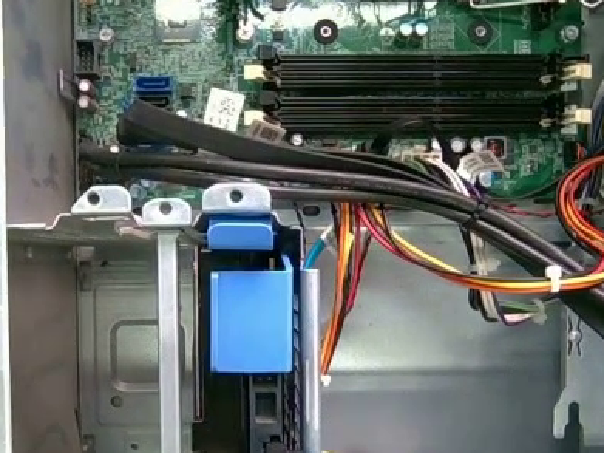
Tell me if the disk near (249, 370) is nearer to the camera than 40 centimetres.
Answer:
Yes.
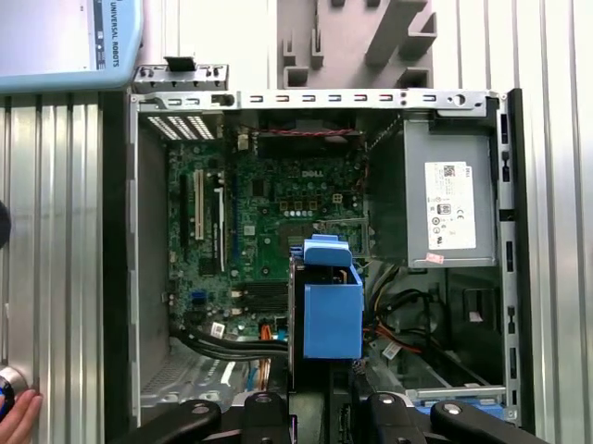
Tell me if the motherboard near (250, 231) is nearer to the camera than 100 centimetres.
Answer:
Yes.
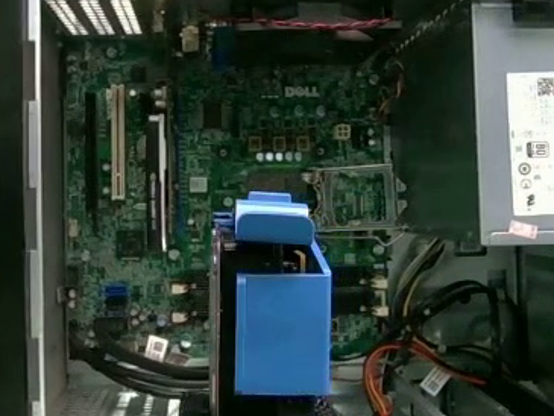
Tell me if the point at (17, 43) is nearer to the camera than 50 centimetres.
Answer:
Yes.
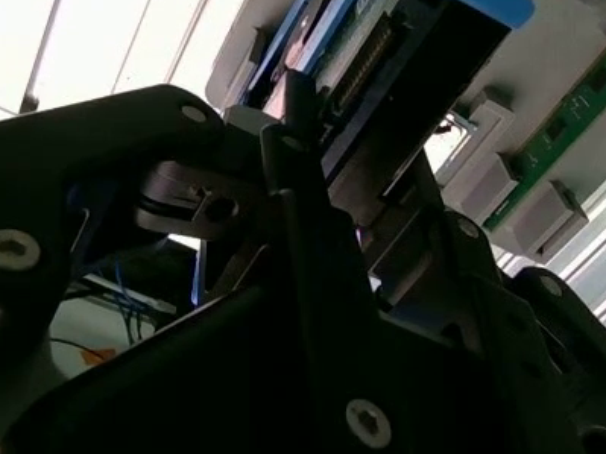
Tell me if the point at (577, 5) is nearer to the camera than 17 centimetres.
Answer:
No.
